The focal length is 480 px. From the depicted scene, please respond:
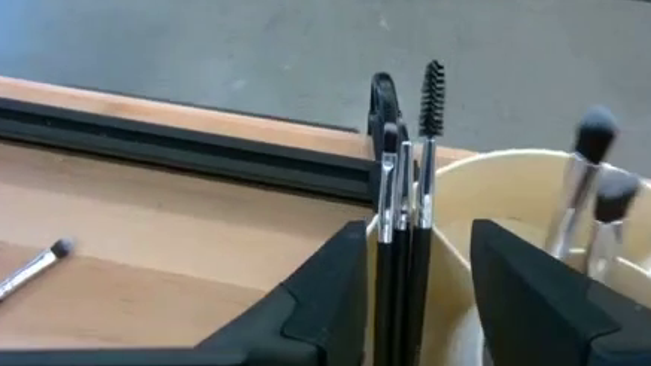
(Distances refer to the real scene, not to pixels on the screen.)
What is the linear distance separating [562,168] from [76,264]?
0.235 metres

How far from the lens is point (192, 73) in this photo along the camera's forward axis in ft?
4.420

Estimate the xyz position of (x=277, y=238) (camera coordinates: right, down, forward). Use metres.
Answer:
(-0.024, 0.029, 0.258)

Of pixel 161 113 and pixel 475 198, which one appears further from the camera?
pixel 161 113

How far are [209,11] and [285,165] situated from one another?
1.301m

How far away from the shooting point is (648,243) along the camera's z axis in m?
0.165

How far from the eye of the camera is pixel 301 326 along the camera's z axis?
0.209ft

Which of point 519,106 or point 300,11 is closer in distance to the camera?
point 519,106

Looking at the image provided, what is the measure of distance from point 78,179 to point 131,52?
1227 mm

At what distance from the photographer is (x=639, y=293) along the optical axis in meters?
0.123

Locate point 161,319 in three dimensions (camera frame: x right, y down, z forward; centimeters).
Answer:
(-7.8, 6.6, 24.7)

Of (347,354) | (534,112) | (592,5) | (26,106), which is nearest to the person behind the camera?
(347,354)

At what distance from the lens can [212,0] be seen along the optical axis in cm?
144.0

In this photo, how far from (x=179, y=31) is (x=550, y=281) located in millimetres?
1471

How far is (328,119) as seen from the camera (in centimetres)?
126.3

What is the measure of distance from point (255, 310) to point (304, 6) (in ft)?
4.749

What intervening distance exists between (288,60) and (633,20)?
1028mm

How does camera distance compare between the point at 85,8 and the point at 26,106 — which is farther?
the point at 85,8

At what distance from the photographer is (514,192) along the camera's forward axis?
173 mm

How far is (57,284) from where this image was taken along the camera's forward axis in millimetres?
258

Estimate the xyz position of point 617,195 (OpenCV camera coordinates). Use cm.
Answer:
(6.9, 0.3, 10.7)

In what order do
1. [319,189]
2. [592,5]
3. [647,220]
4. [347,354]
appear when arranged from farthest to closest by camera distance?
[592,5] > [319,189] > [647,220] > [347,354]

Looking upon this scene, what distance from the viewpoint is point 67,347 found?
0.246 metres
